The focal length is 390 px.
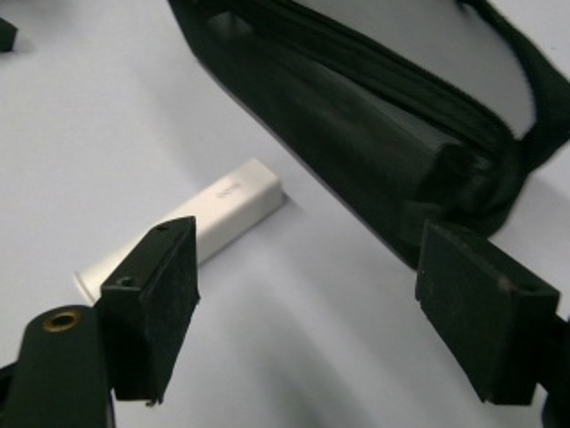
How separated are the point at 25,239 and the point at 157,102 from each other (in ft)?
0.342

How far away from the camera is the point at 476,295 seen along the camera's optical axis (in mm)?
78

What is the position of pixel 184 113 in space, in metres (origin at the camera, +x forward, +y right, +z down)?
(0.221, -0.058, -0.058)

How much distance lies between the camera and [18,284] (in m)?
0.167

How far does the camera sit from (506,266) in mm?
75

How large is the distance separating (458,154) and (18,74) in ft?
0.925

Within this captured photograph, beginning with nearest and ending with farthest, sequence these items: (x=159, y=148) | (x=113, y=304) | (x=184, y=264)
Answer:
(x=113, y=304) → (x=184, y=264) → (x=159, y=148)

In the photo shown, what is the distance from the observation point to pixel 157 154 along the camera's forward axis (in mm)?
205

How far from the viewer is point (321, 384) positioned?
0.138 m

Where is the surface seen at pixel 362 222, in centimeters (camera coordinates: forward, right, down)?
(17.3, 3.4, 0.4)

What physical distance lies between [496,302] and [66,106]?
0.250m

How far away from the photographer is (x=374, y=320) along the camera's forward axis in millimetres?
150

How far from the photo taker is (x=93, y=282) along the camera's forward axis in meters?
0.141

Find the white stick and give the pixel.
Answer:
(200, 225)

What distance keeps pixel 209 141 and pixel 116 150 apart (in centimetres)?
5.2

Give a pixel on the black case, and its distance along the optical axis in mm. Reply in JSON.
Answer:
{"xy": [392, 116], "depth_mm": 124}

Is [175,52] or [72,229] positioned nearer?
[72,229]

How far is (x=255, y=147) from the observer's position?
203 mm

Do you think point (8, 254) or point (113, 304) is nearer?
point (113, 304)
